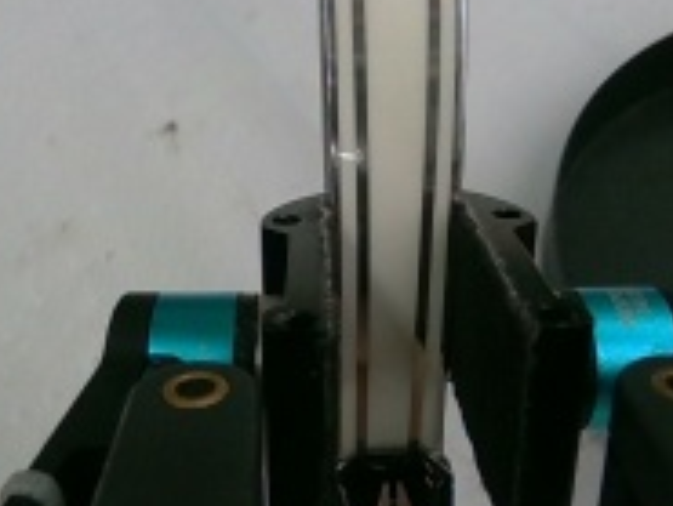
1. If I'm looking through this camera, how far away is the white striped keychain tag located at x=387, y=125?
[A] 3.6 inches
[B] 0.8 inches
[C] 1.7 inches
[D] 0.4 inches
A
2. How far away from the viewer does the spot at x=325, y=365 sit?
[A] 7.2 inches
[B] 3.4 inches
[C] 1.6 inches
B
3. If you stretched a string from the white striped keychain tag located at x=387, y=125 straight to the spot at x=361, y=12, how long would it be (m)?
0.013 metres
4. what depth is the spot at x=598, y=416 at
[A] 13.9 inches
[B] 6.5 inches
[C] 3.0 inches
C
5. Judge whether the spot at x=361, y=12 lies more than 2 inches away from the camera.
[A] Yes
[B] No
A
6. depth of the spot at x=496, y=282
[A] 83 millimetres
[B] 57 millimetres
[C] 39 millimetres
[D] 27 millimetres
A
